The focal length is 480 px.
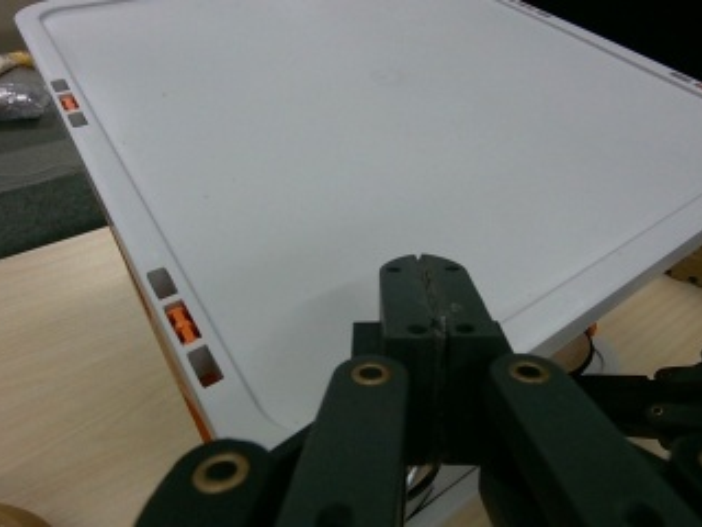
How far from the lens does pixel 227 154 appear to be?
0.517ft

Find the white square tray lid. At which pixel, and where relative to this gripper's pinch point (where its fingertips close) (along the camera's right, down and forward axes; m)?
[400,141], offset (0.001, -0.051, 0.056)

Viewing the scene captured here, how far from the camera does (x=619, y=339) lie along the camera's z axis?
320mm

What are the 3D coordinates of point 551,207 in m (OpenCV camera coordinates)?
(0.063, -0.018, 0.145)

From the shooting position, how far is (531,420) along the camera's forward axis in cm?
5.8

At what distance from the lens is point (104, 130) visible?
162mm

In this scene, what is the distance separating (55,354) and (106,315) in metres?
0.04

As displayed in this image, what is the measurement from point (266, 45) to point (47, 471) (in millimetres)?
237

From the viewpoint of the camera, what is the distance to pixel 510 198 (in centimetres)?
14.9

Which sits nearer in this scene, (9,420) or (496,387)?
(496,387)

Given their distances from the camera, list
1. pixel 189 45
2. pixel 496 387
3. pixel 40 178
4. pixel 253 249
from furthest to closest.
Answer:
1. pixel 40 178
2. pixel 189 45
3. pixel 253 249
4. pixel 496 387

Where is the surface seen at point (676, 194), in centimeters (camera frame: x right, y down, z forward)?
(10.9, -2.3, 15.1)

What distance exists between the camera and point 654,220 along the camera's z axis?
14.2cm

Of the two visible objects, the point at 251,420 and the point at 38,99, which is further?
the point at 38,99

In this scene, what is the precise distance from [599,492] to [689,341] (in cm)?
35.0

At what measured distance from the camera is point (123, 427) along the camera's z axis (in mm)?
268

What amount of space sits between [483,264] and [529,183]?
0.05 meters

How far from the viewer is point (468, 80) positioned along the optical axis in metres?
0.20
